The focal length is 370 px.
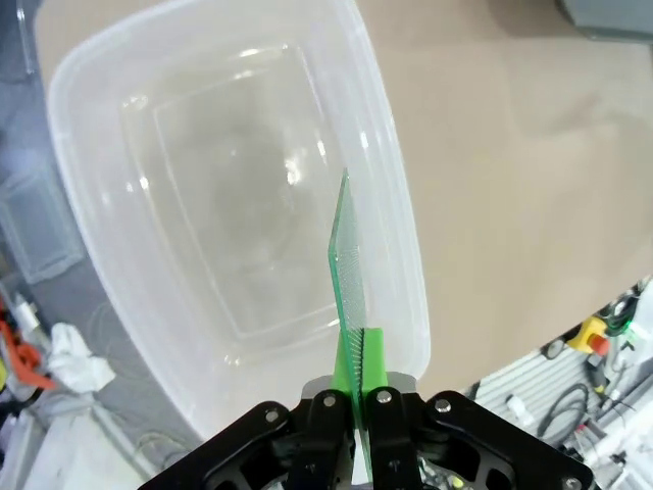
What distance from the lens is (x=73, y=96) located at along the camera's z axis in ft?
0.84

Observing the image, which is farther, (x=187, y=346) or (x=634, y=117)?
(x=634, y=117)

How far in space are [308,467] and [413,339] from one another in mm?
221

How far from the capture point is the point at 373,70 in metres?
0.21

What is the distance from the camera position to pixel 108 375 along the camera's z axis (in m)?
1.29

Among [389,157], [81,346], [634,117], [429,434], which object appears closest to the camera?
[429,434]

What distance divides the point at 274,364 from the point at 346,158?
0.740 ft

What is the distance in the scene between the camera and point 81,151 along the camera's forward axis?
0.896ft

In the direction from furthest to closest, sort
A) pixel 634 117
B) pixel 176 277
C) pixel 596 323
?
pixel 596 323
pixel 634 117
pixel 176 277

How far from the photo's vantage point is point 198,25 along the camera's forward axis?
266 millimetres

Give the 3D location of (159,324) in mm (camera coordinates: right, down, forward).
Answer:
(-166, 73, 339)

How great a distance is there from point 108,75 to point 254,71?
13.3cm

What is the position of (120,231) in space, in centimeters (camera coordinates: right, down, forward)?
(-18.9, -1.8, 30.5)

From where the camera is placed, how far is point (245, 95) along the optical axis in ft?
0.97

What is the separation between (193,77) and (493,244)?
357 millimetres

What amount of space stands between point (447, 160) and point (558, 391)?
2.474 ft

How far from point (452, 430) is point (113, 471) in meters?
1.80

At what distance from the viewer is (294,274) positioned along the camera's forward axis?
0.36 m

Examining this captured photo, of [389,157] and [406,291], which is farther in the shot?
[406,291]

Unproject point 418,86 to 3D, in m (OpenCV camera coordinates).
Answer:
(0.089, -0.157, 0.325)

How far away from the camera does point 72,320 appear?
46.58 inches

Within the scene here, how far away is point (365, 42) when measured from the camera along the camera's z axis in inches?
8.12

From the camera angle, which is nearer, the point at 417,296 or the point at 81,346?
the point at 417,296
